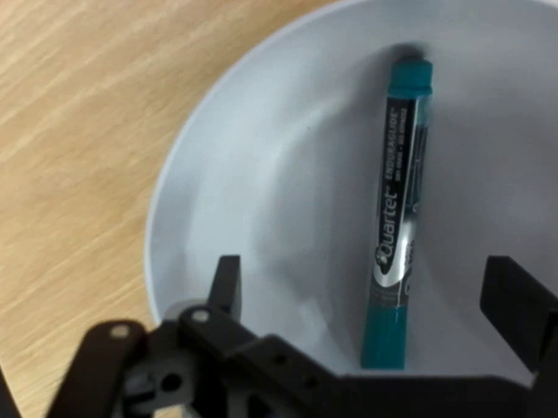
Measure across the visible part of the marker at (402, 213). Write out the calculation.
Actual size ≈ 1.5 cm
Endpoints: (379, 211), (416, 215)
Apparent size = √((416 − 379)² + (215 − 211)²) = 37 px
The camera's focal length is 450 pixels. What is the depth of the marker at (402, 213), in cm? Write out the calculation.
Distance = focal length × actual size / apparent size = 450 × 1.5 / 37 = 18.2 cm
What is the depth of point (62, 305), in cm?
22.0
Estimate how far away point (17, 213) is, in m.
0.201
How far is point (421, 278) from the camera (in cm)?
20.5
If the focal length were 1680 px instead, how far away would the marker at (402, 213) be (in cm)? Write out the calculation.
Distance = focal length × actual size / apparent size = 1680 × 1.5 / 37 = 68.1 cm
